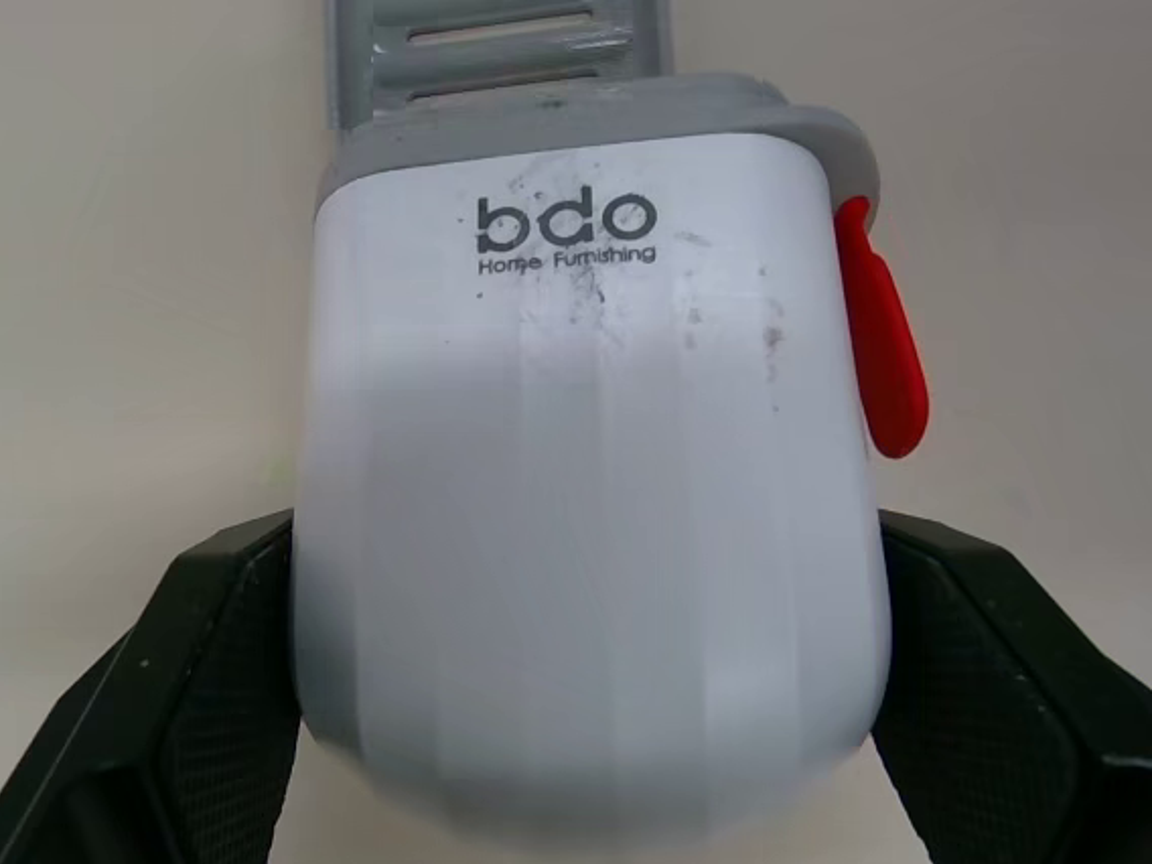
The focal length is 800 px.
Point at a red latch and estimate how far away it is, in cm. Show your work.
Position in the image: (893, 384)
Edges: (856, 199), (907, 454)
Size in pixels = √((907 − 856)² + (454 − 199)²) = 260 px
Actual size ≈ 3.2 cm
Depth = focal length × actual size ÷ size in pixels = 800 × 3.2 ÷ 260 = 9.8 cm
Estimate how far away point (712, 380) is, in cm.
7.8
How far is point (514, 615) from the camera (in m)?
0.073
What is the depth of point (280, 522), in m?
0.090
